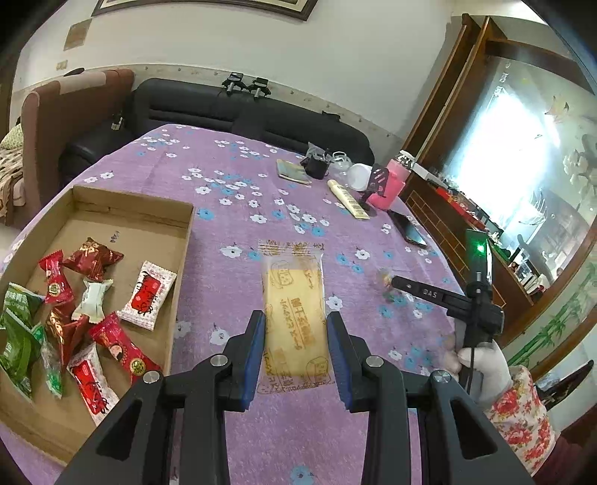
Query: Range to point <433, 243>? Tell me briefly.
Result: Point <433, 243> sits about 23.1 inches away.
Query: Range to point <293, 168>? Tell me briefly.
Result: Point <293, 168> sits about 23.2 inches away.
Query: Range to point <165, 169>? Tell me briefly.
Result: Point <165, 169> sits about 14.5 inches away.
Query: Range to point <287, 362>? Tell me briefly.
Result: Point <287, 362> sits about 4.4 inches away.
Query: Range to point <426, 366>? Tell me briefly.
Result: Point <426, 366> sits about 10.2 inches away.
